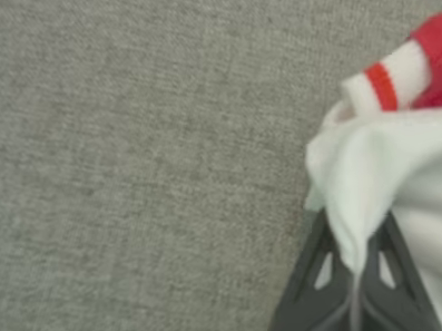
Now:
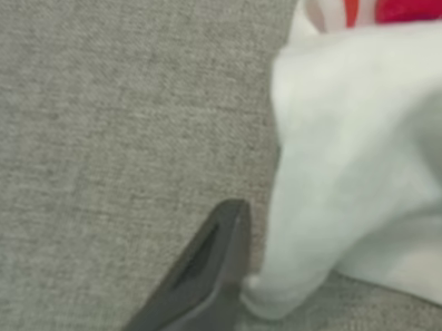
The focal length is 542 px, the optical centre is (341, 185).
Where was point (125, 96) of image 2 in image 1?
[161, 170]
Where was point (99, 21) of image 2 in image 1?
[132, 77]
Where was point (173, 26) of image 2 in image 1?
[209, 85]
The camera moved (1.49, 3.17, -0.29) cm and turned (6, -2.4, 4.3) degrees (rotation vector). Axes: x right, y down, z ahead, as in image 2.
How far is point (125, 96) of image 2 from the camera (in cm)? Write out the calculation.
In image 1: (161, 170)
Lens distortion: small
With the camera's turn undone = (161, 170) rotated by (-6, 2.4, -4.3) degrees = (187, 239)
Shift in y = 239 - 96 = 143 px
Pixels from centre = 239 - 185 = 54 px
Depth = (focal length · move down - pixels from centre · move ahead) / shift = (542 · 3.17 - 54 · (-0.29)) / 143 = (1718.14 - (-15.66)) / 143 = 1733.8 / 143 = 12.1 cm
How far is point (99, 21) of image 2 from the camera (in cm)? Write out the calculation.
In image 1: (132, 77)
Lens distortion: small
With the camera's turn undone = (132, 77) rotated by (-6, 2.4, -4.3) degrees = (155, 151)
Shift in y = 151 - 21 = 130 px
Pixels from centre = 151 - 185 = -34 px
Depth = (focal length · move down - pixels from centre · move ahead) / shift = (542 · 3.17 - (-34) · (-0.29)) / 130 = (1718.14 - 9.86) / 130 = 1708.28 / 130 = 13.1 cm
